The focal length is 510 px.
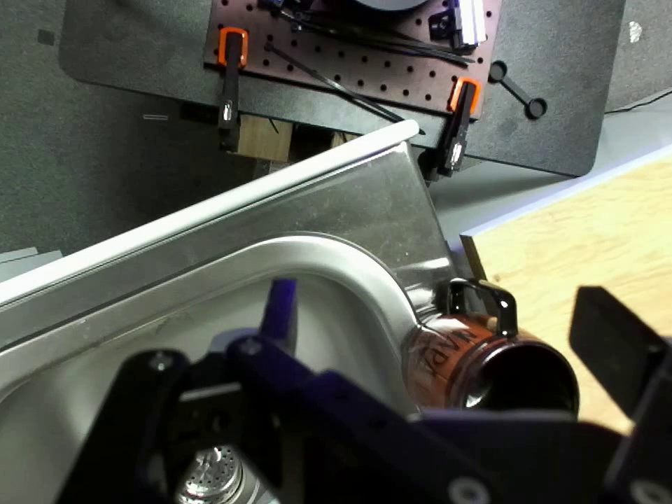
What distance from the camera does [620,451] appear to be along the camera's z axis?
0.277 ft

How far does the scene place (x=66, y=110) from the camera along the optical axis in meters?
1.232

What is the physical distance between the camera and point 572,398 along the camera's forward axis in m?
0.340

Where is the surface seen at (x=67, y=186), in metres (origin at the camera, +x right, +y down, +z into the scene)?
(-0.656, -0.160, 1.246)

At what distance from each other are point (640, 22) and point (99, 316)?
166.7cm

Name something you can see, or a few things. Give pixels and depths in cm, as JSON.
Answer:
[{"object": "sink", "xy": [324, 256], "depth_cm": 42.3}]

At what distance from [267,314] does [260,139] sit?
1.563ft

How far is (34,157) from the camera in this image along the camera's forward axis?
1230 mm

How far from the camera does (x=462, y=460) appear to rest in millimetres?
76

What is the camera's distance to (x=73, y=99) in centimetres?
123.3

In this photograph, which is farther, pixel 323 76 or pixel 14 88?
pixel 14 88

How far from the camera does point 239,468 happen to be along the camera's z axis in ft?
1.628

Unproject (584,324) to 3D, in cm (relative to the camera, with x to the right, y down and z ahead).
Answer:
(7.4, 2.2, 15.5)

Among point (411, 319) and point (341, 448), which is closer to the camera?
point (341, 448)

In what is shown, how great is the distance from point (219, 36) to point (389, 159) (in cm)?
24.4

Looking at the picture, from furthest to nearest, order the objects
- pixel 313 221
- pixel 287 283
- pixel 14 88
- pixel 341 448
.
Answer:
pixel 14 88 → pixel 313 221 → pixel 287 283 → pixel 341 448

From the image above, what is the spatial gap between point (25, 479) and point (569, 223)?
52.7cm

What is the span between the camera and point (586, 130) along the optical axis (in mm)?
619
